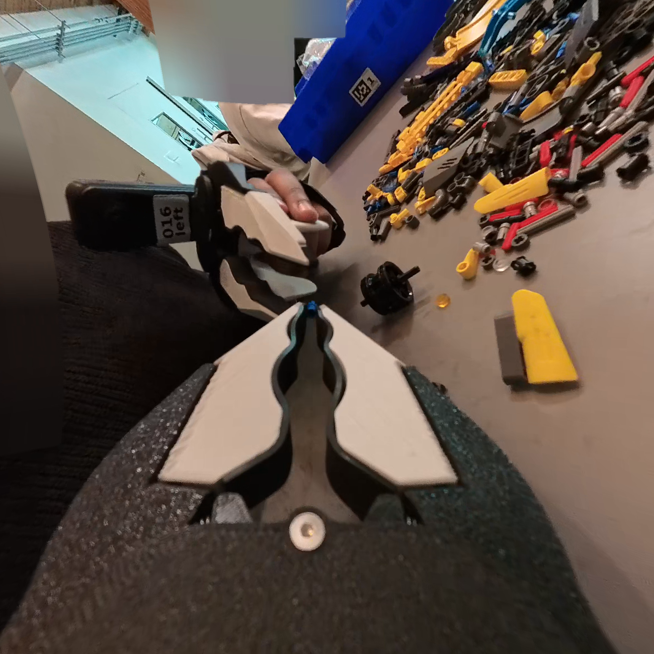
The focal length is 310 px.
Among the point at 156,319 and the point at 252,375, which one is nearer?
the point at 252,375

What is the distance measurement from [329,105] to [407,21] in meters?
0.139

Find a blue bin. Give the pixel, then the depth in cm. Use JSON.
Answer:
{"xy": [364, 70], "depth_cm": 46.9}

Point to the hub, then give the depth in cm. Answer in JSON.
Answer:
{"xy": [386, 287], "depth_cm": 19.4}

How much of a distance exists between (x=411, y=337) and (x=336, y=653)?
0.165 meters

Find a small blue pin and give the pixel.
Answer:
(310, 307)

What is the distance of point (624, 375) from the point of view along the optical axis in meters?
0.107

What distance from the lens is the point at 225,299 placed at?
229 mm

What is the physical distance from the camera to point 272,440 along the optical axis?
7.1cm

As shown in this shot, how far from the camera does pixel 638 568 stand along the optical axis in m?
0.084

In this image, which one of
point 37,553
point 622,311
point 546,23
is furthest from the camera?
point 546,23

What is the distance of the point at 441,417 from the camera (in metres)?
0.079

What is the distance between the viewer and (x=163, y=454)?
0.066 meters

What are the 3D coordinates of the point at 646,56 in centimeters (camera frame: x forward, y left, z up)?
(16.5, -16.0, 13.5)

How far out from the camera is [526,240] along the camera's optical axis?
16.0cm

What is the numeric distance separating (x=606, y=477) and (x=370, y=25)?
56.3 cm

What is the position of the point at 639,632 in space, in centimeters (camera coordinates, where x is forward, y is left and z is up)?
(7.8, -7.9, -7.8)

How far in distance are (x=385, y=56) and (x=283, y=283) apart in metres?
0.444

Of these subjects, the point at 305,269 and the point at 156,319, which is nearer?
the point at 305,269

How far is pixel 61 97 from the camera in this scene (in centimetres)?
306.3
